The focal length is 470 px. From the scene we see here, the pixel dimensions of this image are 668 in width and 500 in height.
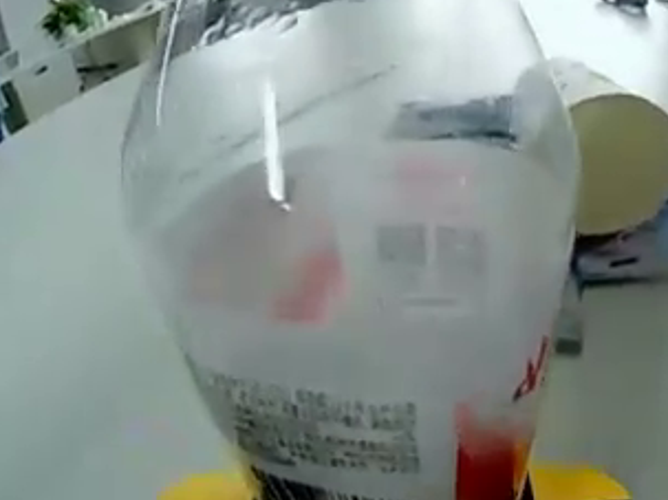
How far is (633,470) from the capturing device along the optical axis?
4.77 inches

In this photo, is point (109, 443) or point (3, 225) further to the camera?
point (3, 225)

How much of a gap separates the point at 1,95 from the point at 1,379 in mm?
2507

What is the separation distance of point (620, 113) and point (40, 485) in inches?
11.21

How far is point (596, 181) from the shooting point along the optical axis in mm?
168

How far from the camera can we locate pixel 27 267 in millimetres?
297

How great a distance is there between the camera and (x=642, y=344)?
6.31 inches

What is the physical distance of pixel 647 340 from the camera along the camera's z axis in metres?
0.161

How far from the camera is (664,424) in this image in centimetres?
13.1

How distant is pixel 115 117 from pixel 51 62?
8.221ft

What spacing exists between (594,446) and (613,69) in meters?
0.462

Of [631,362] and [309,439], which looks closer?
[309,439]

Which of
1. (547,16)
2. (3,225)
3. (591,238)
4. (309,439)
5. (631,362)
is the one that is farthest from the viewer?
(547,16)

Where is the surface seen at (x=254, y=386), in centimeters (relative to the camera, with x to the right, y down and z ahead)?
(-1.1, 1.8, 6.0)

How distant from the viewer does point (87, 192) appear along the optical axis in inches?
14.77

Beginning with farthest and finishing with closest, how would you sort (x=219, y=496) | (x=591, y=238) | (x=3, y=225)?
(x=3, y=225) > (x=591, y=238) > (x=219, y=496)

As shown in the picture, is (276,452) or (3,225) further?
(3,225)

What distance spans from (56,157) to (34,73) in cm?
248.9

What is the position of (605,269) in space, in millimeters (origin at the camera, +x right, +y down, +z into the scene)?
(120, 8, 182)

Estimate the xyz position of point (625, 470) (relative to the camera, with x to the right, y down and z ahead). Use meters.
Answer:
(0.097, 0.075, 0.123)

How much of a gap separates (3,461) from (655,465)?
276mm

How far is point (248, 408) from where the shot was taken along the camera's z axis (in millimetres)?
62

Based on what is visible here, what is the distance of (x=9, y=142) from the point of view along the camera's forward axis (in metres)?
0.640
